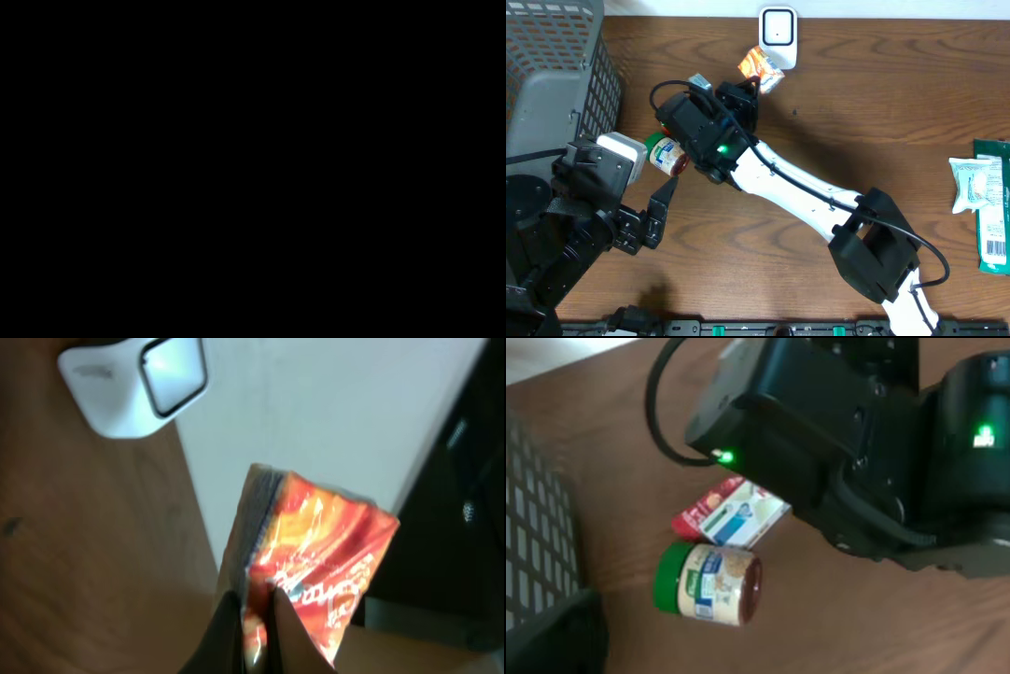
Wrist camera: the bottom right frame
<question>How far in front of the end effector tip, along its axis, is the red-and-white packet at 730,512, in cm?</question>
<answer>Around 37.2 cm.</answer>
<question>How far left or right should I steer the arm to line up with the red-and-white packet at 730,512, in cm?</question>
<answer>8.6 cm left.</answer>
